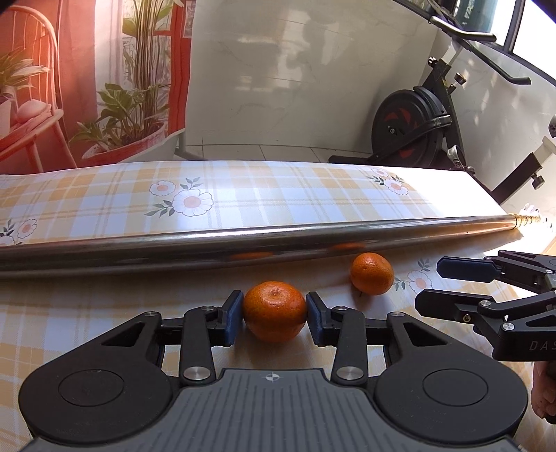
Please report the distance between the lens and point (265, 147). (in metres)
1.330m
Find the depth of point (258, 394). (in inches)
2.1in
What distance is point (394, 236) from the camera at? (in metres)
0.219m
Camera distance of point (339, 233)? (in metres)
0.200m
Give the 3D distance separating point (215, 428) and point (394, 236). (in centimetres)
21.9cm
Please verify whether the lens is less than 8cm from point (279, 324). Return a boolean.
False
